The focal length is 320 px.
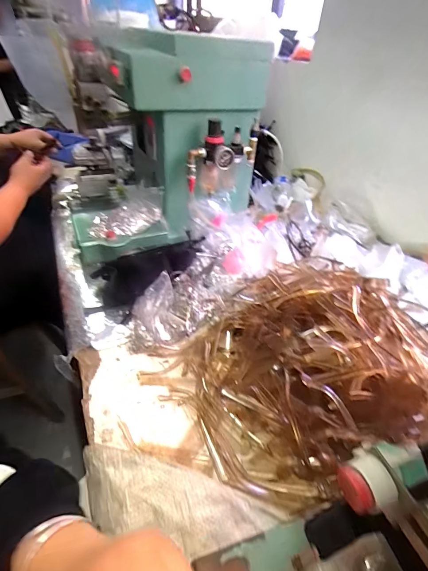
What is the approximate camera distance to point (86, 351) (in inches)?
21.85

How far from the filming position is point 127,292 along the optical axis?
0.628 metres

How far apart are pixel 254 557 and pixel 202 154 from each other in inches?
25.44

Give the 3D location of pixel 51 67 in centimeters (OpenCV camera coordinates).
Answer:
(-52.4, -70.2, 103.1)

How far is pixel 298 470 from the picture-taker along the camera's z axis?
42.1 cm

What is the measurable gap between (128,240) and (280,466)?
52.7 cm

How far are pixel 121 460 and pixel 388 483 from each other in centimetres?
33.6

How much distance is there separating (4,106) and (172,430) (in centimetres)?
135.4

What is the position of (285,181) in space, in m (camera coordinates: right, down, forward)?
(0.236, -0.343, 1.057)

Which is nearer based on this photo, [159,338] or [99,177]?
[159,338]

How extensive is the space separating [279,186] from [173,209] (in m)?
0.445

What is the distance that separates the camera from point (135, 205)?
751 mm

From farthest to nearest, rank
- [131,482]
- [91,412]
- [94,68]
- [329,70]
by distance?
[329,70], [94,68], [91,412], [131,482]

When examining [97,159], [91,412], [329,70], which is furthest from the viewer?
[329,70]

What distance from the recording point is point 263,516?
0.381 meters

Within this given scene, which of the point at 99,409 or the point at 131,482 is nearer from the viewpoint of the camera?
the point at 131,482

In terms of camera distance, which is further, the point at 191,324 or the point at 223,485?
the point at 191,324

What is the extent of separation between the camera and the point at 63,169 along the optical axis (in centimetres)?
108.8

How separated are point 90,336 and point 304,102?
115.4 centimetres

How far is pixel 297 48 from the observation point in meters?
1.073

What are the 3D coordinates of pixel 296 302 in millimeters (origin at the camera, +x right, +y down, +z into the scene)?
(137, 28, 529)

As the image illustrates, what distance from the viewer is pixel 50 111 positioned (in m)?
1.285

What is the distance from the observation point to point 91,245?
0.683 m
